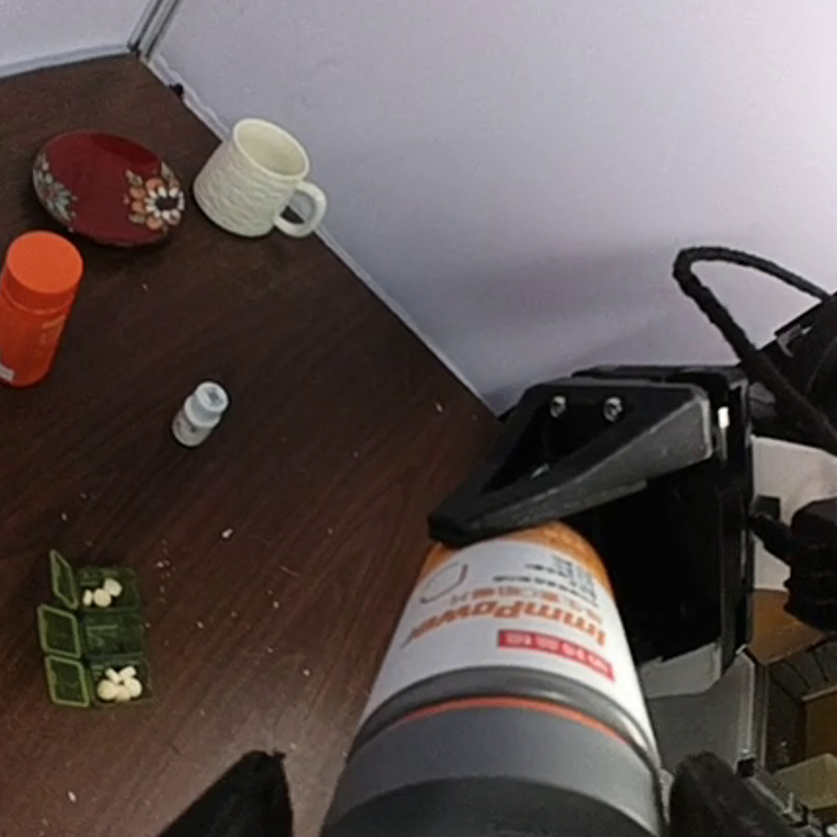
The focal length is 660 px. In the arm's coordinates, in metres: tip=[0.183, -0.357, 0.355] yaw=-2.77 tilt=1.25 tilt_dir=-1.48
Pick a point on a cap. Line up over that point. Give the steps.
Cap: at (43, 267)
Going straight down, the gripper lands at: (482, 792)
Gap right in the picture ≈ -0.162 m
Gap up in the picture ≈ 0.280 m
Picture right, in the arm's axes = (cos(yaw), sin(yaw)) = (cos(-2.77), sin(-2.77)) = (-0.932, -0.363)
Picture up, in the arm's axes = (-sin(yaw), cos(yaw)) = (0.363, -0.932)
Move = gap right · picture right + gap up · picture up = -0.162 · (-0.932, -0.363) + 0.280 · (0.363, -0.932) = (0.253, -0.202) m
Goal = tip + move = (0.183, -0.357) + (0.253, -0.202) = (0.436, -0.559) m
Length of the move = √(0.253² + (-0.202)²) = 0.324 m
Lined up to begin with (within 0.02 m)? 0.324 ≥ 0.02, so no
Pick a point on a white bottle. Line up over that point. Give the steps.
White bottle: at (205, 407)
Going straight down, the gripper lands at: (482, 792)
Gap right in the picture ≈ -0.019 m
Gap up in the picture ≈ 0.295 m
Picture right, in the arm's axes = (cos(yaw), sin(yaw)) = (cos(-2.77), sin(-2.77)) = (-0.932, -0.363)
Picture up, in the arm's axes = (-sin(yaw), cos(yaw)) = (0.363, -0.932)
Move = gap right · picture right + gap up · picture up = -0.019 · (-0.932, -0.363) + 0.295 · (0.363, -0.932) = (0.125, -0.268) m
Goal = tip + move = (0.183, -0.357) + (0.125, -0.268) = (0.308, -0.625) m
Length of the move = √(0.125² + (-0.268)²) = 0.296 m
Lined up to begin with (within 0.02 m)? 0.296 ≥ 0.02, so no
